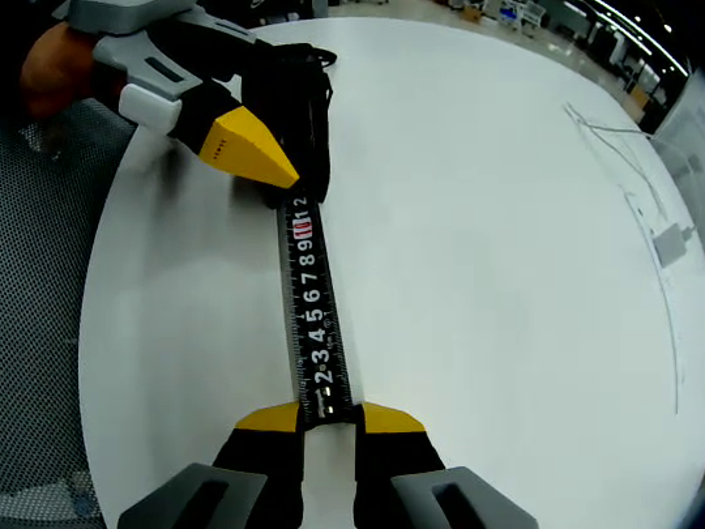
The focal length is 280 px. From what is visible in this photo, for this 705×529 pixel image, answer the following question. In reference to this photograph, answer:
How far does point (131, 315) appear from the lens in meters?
0.13

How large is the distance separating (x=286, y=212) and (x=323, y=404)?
10.3 centimetres

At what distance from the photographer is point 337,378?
11.0cm

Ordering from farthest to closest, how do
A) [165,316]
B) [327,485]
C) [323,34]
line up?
1. [323,34]
2. [165,316]
3. [327,485]

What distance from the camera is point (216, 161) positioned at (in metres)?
0.11

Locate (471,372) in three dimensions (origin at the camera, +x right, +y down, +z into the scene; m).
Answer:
(0.066, 0.058, 0.133)

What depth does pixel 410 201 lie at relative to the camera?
0.569 feet

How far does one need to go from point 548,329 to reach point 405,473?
14.1 centimetres

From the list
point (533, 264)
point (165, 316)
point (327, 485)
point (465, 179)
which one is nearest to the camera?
point (327, 485)

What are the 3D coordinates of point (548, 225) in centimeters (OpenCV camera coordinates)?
(15.3, -3.0, 17.4)

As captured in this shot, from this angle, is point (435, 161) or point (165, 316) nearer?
point (165, 316)

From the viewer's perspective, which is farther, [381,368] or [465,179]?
[465,179]

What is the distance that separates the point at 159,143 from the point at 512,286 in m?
0.31

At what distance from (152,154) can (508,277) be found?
30.5 centimetres

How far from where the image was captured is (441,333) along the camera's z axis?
0.462 ft

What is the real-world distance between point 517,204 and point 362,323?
147 millimetres

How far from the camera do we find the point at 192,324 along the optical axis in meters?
0.14

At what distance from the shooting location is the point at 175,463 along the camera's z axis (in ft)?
0.33

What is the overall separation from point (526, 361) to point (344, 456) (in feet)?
0.38

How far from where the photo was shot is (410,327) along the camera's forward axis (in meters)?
0.14

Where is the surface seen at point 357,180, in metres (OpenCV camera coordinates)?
(0.004, -0.056, 0.179)

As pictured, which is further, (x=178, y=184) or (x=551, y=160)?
(x=551, y=160)

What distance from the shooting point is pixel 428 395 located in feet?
0.42
